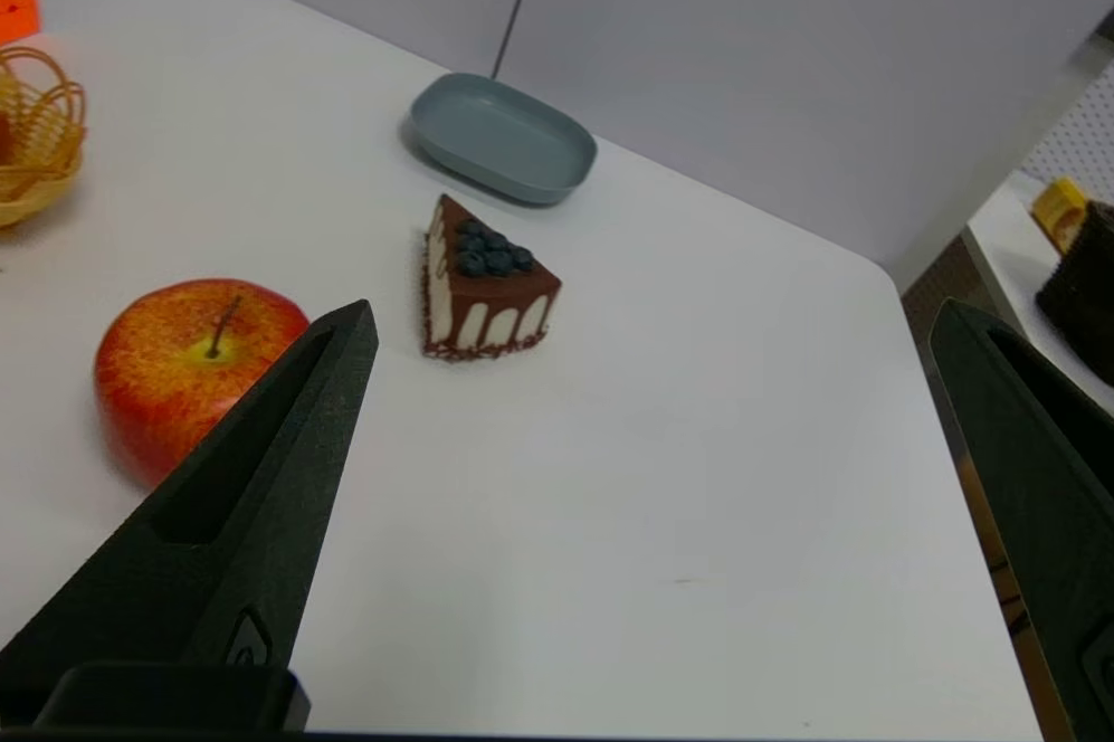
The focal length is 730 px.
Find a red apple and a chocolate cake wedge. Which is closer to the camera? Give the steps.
Red apple: at (186, 362), depth ~ 24.5 cm
Chocolate cake wedge: at (479, 281), depth ~ 36.7 cm
Depths: 24.5 < 36.7
Closer: red apple
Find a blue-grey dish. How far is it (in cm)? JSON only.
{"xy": [502, 136], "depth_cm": 56.0}
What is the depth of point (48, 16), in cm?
45.6
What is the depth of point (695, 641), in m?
0.322
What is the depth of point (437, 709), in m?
0.262
